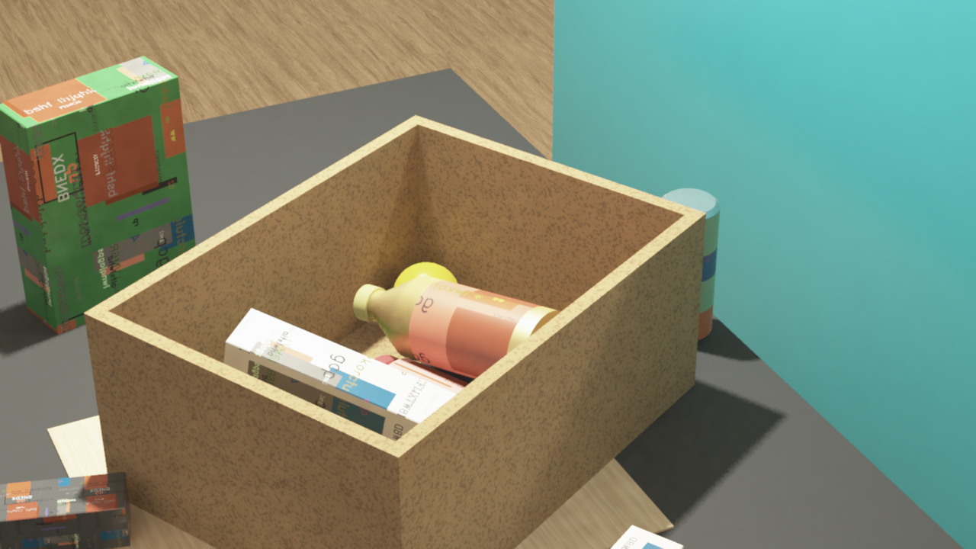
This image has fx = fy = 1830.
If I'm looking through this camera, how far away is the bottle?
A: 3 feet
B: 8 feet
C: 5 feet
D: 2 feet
C
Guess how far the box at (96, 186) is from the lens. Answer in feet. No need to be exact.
5 feet
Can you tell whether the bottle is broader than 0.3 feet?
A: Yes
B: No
B
